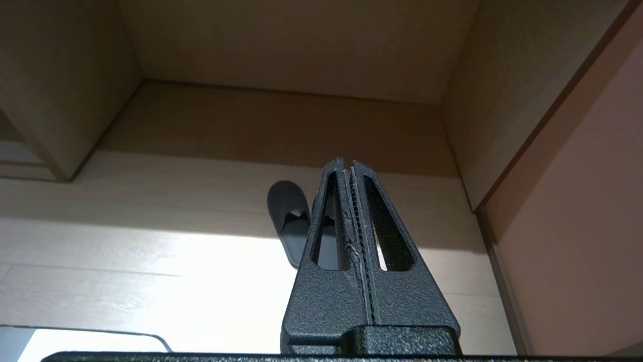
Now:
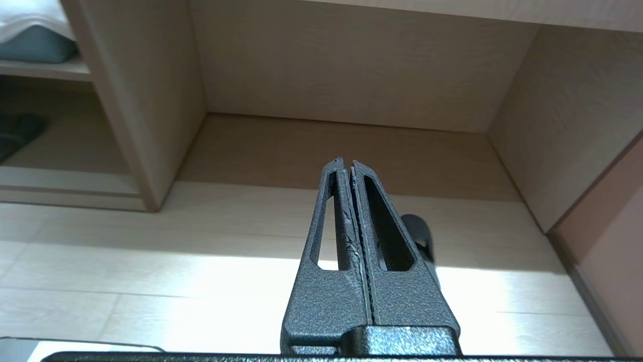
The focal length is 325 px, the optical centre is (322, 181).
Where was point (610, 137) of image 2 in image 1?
[529, 110]
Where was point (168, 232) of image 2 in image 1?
[76, 202]
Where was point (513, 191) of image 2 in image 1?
[452, 166]
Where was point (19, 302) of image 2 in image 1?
out of view
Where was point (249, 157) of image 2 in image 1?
[178, 126]
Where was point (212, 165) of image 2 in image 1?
[137, 135]
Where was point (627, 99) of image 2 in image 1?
[545, 68]
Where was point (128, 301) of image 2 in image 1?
[21, 271]
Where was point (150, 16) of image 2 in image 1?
out of view
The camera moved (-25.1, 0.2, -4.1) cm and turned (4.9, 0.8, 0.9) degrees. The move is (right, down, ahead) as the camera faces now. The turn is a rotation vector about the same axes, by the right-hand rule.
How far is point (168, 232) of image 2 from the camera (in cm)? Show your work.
In image 1: (76, 202)
Lens distortion: small
Corrected for the turn = (76, 202) rotated by (-4.9, -0.8, -0.9) degrees = (67, 235)
Disparity in x = 67 - 168 = -101 px
Pixels from centre = 67 - 322 = -255 px
Depth = (focal length · move right - pixels from centre · move ahead) / disparity = (325 · (-25.1) - (-255) · (-4.1)) / (-101) = (-8157.5 - 1045.5) / (-101) = -9203 / (-101) = 91.1 cm
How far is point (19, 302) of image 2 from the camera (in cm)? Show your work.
In image 1: out of view, so can't triangulate
Estimated depth ≈ 73.1 cm
